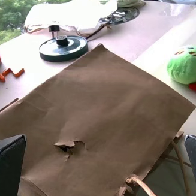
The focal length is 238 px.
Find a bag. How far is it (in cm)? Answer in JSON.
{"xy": [93, 136], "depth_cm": 23.2}
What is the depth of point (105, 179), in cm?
21.1
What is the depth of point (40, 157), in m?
0.21
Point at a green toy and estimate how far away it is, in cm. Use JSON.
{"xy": [192, 64], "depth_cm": 35.7}
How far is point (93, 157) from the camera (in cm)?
22.2
